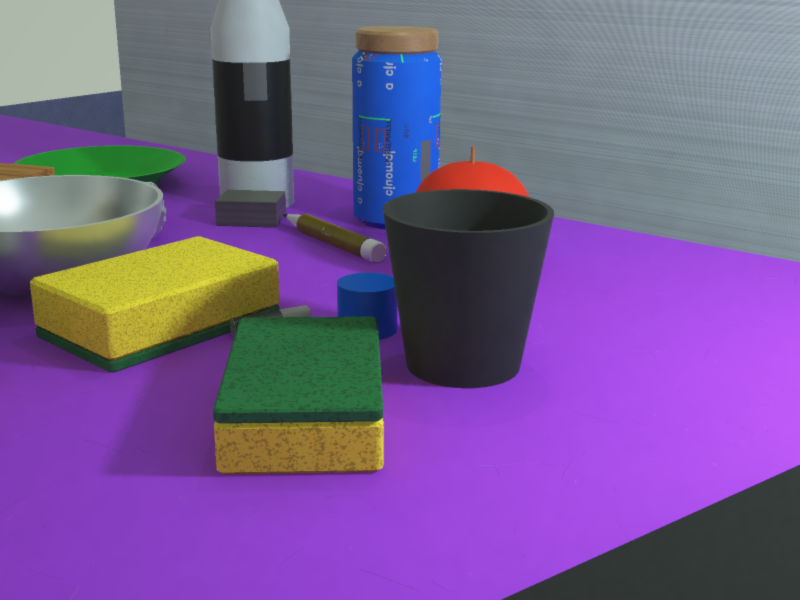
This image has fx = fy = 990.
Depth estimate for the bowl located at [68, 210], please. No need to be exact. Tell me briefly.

Around 67 cm.

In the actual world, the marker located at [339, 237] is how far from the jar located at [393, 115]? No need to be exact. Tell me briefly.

10 cm

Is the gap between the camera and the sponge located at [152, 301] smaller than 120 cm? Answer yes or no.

Yes

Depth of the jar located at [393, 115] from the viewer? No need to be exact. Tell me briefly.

70 cm or so.

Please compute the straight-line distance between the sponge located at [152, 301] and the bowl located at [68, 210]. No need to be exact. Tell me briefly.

Straight line: 21 cm.

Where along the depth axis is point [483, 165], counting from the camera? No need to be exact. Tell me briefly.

Maybe 61 cm.

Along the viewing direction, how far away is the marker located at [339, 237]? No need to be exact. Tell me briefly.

Depth: 68 cm.

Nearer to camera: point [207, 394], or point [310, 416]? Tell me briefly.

Closer: point [310, 416]

